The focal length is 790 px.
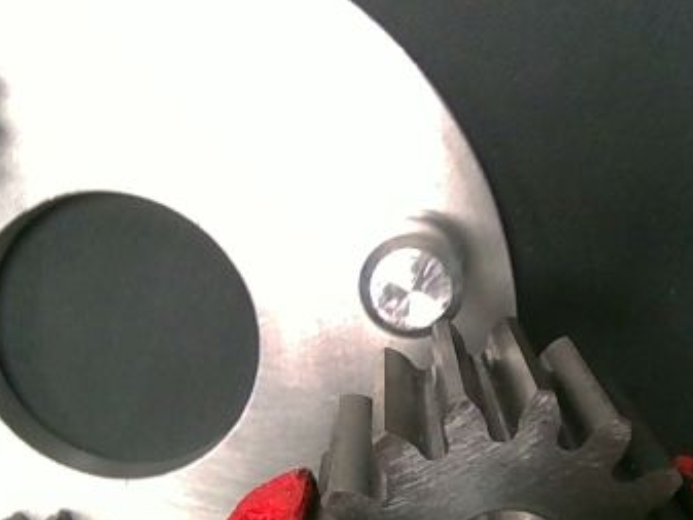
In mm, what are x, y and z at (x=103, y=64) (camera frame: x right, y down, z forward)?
(-38, -31, 130)

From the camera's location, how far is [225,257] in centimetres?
13.8

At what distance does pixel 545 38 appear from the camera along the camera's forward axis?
0.128 meters

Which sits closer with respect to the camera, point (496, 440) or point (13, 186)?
point (496, 440)

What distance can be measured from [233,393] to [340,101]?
5.5 cm

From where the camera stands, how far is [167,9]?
0.419ft

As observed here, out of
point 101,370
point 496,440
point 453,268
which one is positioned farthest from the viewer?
point 101,370

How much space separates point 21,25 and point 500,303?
0.290 feet

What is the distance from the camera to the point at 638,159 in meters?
0.130

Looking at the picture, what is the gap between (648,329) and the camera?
0.134m

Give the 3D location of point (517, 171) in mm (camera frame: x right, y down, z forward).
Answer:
(29, -15, 132)

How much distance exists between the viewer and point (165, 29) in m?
0.128

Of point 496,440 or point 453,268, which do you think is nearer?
point 496,440

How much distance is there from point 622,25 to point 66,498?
12.6 cm

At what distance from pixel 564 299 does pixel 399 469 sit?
0.219 feet

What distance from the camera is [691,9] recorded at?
0.125 m

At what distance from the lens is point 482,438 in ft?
0.253
